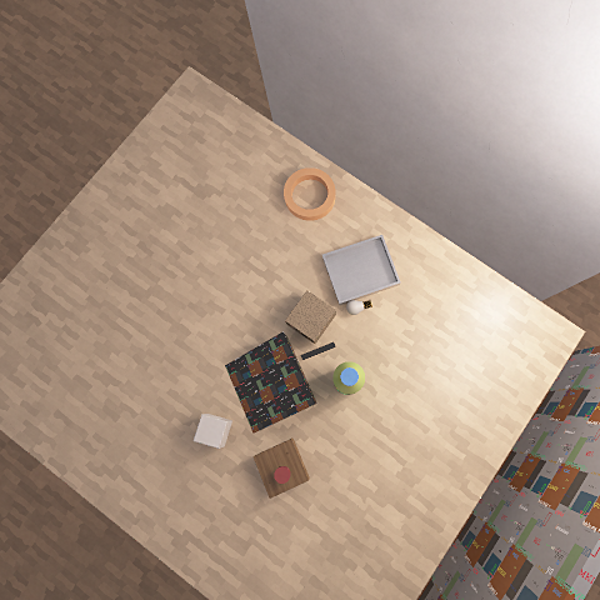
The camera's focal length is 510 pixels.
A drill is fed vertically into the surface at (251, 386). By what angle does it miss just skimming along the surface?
59°.

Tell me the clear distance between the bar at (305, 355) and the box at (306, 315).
0.9 centimetres.

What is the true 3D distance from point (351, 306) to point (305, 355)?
13.2 centimetres.

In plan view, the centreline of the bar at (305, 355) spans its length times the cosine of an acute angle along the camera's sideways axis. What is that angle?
21°.

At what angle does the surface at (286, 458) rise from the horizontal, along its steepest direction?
0°.

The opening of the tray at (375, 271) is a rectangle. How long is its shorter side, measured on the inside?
9.7 centimetres.

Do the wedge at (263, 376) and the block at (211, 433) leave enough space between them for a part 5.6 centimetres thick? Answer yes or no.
No.

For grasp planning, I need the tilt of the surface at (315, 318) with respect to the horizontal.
0°.

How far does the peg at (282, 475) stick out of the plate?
1.5 centimetres.

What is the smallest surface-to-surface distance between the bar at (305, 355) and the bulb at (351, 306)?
6.3 centimetres.

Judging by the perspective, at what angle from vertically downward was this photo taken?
12°.

